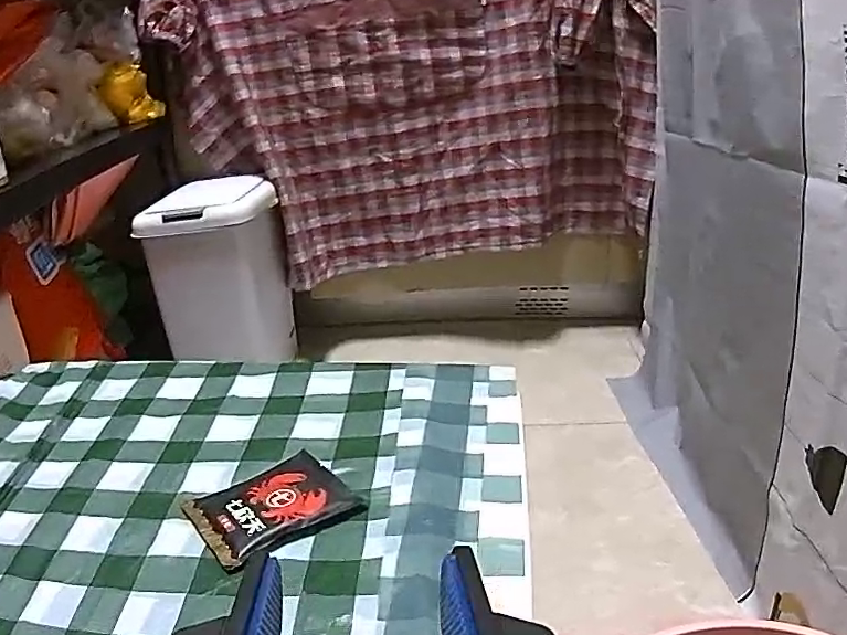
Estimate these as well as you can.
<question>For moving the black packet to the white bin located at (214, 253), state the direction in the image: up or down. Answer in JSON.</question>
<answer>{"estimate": "up"}</answer>
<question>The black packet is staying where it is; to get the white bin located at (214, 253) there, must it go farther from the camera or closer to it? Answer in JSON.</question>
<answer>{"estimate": "closer"}</answer>
